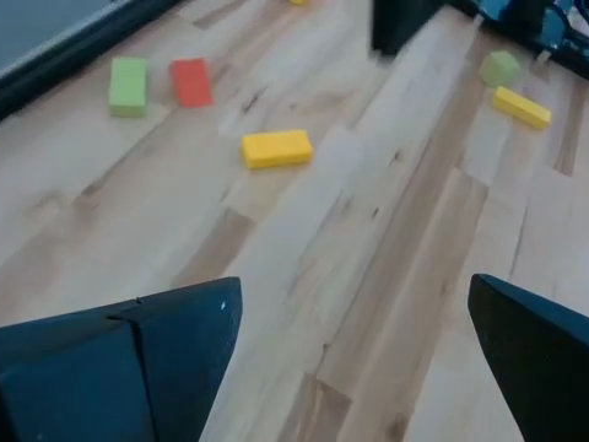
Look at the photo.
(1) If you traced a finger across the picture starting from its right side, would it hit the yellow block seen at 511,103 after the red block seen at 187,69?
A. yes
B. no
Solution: B. no
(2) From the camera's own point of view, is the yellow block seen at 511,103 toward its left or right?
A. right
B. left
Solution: A. right
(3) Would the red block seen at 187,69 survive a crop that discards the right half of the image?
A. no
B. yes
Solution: B. yes
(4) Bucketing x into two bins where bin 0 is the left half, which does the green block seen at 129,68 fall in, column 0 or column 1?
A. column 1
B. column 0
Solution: B. column 0
